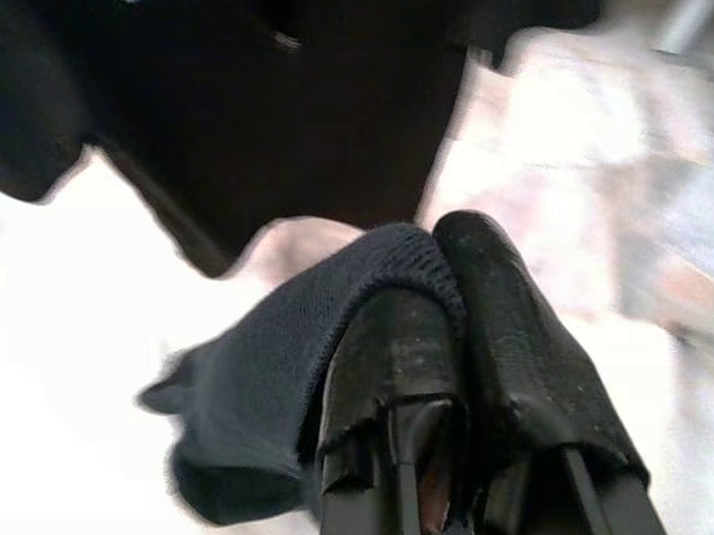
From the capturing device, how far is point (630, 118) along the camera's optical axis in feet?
3.206

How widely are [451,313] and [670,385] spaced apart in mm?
830

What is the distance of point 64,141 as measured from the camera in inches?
13.80

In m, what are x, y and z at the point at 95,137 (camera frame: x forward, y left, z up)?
(0.361, 0.192, 0.095)

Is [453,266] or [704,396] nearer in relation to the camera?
[453,266]

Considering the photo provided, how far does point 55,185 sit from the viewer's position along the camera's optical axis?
1.245ft

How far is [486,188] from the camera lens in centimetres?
89.1

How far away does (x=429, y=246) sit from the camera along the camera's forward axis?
0.078m

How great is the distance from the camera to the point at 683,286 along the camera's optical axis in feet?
2.657

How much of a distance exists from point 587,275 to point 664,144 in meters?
0.351

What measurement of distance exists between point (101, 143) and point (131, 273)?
0.472 meters

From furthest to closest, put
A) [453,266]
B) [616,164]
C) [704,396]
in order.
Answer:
[616,164], [704,396], [453,266]

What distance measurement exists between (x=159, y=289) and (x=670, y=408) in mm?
791

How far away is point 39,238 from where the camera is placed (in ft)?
2.731

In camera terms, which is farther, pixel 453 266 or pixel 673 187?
pixel 673 187

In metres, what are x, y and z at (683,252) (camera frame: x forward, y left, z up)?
(0.837, -0.553, 0.025)

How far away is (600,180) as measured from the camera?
90.4cm

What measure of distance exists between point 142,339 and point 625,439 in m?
0.776

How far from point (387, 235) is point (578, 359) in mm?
33

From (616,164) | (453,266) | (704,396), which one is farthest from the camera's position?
(616,164)

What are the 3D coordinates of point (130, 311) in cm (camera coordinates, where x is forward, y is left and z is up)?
(76.9, 35.1, -6.8)

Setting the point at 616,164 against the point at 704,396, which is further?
the point at 616,164

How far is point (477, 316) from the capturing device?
6.6 centimetres
